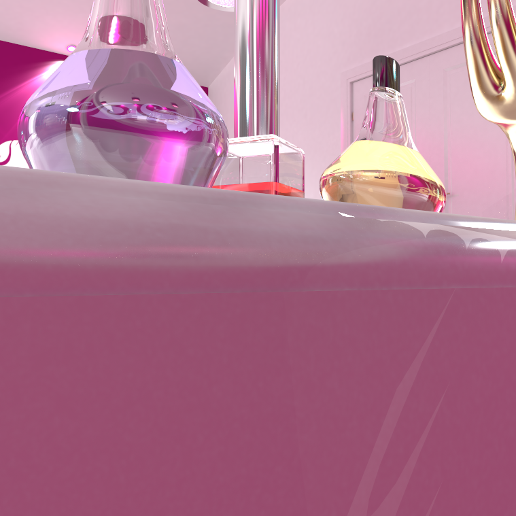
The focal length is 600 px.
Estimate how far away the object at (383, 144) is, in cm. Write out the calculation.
Edges: (384, 55), (385, 206)
Actual span ≈ 6.8 cm
Span in the image = √((385 − 384)² + (206 − 55)²) = 151 px
Distance from the camera = focal length × actual span / span in the image = 600 × 6.8 / 151 = 27.0 cm
